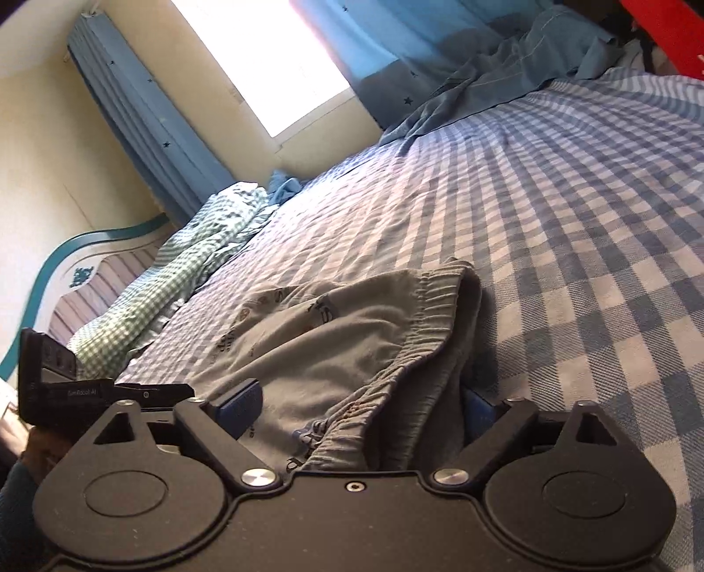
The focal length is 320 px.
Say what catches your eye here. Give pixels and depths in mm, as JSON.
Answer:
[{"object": "waistband", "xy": [423, 326], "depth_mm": 146}]

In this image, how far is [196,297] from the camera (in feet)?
2.82

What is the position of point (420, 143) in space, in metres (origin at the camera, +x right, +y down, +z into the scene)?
(0.165, -0.408, 0.763)

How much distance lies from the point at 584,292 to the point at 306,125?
4.828 feet

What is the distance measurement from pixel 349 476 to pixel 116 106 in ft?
6.97

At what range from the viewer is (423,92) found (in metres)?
1.12

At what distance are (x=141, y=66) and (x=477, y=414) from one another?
84.27 inches

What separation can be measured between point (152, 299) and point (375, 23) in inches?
50.85

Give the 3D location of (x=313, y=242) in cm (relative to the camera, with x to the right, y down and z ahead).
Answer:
(-7.3, -10.3, 55.0)

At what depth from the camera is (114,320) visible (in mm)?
779

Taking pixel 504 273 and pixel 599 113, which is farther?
pixel 599 113

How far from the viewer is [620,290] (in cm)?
13.1

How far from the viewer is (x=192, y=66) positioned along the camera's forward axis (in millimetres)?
1200

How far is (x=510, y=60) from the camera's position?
0.81 meters

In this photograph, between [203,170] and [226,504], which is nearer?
[226,504]

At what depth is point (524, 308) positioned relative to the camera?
165 millimetres

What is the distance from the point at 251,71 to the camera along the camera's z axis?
1.26m

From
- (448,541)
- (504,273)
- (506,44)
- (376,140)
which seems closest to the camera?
(448,541)
